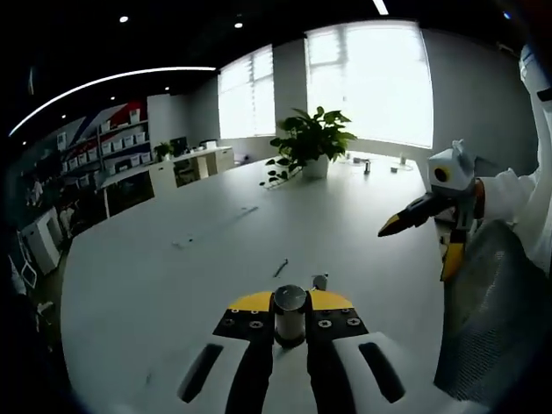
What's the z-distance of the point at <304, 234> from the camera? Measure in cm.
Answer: 45.1 centimetres
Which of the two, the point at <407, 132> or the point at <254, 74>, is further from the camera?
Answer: The point at <254, 74>
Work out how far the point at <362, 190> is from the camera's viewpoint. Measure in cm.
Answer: 70.9 centimetres
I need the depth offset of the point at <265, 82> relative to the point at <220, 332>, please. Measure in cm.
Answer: 266.6 centimetres
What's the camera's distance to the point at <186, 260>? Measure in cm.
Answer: 37.5 centimetres
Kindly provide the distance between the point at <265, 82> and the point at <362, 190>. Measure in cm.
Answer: 298.7 centimetres
